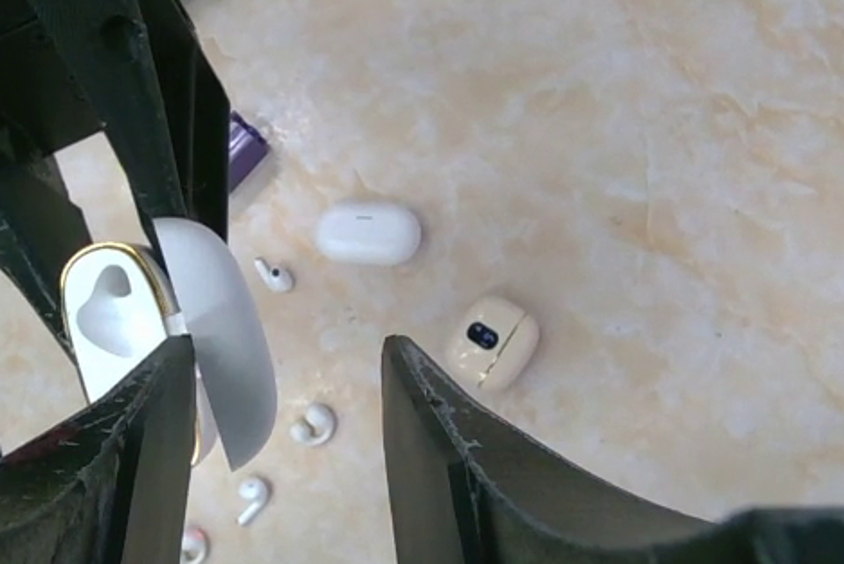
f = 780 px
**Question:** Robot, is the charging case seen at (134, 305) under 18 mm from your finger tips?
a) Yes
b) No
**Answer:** b) No

